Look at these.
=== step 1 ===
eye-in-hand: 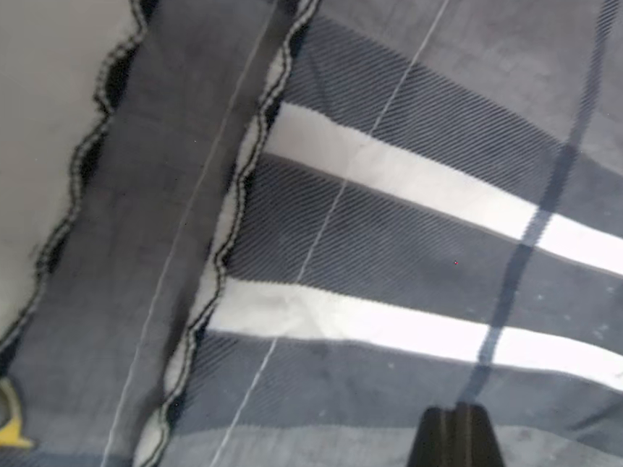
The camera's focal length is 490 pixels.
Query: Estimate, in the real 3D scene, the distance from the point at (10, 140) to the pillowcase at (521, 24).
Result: approx 11.9 centimeters
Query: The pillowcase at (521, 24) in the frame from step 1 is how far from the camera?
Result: About 12.2 centimeters from the camera.
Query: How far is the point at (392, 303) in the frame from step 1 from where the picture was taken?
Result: The depth is 14.3 centimeters.
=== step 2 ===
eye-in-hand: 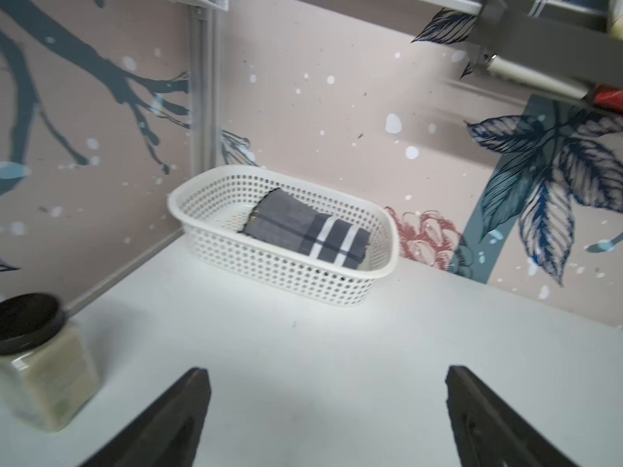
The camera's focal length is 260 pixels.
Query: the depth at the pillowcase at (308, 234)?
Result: Its depth is about 44.4 centimeters.
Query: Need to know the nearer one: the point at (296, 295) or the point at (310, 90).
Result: The nearer one is the point at (296, 295).
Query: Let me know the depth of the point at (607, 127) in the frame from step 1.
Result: Roughly 13.9 centimeters.
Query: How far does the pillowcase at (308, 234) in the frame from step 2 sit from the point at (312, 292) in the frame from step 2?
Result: Roughly 9.7 centimeters.
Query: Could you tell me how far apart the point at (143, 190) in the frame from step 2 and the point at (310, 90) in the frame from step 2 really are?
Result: Straight line: 32.9 centimeters.
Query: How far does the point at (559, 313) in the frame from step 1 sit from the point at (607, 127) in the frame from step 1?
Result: 6.3 centimeters
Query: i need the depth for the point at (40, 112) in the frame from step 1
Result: I'd say 11.1 centimeters.
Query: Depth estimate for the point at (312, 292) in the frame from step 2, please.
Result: The point at (312, 292) in the frame from step 2 sits about 38.9 centimeters away.
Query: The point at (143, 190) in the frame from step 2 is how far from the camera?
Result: Around 45.5 centimeters.
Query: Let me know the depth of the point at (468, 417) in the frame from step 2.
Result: About 7.8 centimeters.
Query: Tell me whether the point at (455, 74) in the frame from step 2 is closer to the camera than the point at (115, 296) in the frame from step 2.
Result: no
